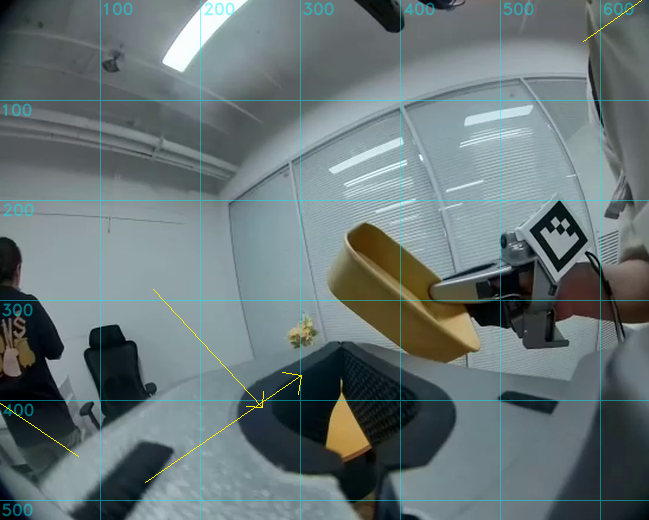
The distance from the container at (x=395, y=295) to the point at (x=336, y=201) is 1.38 m.
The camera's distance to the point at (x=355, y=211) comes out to 1.32 m.
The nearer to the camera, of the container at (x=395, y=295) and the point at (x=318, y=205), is the container at (x=395, y=295).
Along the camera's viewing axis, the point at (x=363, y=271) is 0.13 m out.
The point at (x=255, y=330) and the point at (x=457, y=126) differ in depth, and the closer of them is the point at (x=457, y=126).
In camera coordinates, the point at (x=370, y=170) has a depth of 1.24 m.
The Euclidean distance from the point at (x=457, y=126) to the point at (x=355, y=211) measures 1.00 m.
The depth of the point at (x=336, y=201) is 1.40 m.
